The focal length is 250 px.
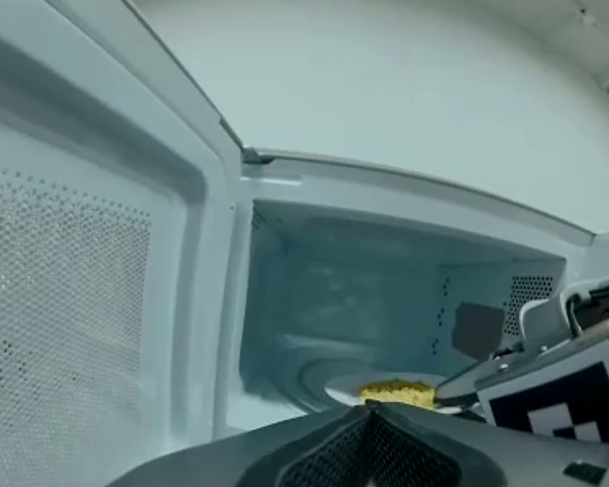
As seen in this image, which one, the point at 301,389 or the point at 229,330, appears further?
the point at 301,389

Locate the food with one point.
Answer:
(397,393)

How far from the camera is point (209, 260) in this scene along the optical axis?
0.458ft

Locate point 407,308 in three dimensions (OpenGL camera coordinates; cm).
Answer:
(19.2, -11.6, -43.1)

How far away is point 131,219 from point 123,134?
33 mm

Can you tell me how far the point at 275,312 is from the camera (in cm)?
41.8

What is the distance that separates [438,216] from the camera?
173 millimetres

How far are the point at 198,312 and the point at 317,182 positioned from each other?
4.70 inches

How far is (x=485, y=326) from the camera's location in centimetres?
28.2

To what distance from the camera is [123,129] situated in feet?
0.237

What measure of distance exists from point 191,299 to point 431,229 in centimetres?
17.5

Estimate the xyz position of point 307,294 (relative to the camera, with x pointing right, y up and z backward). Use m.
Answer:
(0.006, -0.091, -0.431)

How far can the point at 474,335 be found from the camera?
0.991ft

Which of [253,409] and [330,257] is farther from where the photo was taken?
[330,257]

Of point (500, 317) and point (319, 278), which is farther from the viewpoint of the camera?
point (319, 278)

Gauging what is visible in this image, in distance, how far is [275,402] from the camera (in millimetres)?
204

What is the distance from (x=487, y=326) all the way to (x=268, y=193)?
32.3cm

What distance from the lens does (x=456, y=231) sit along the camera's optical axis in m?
0.176
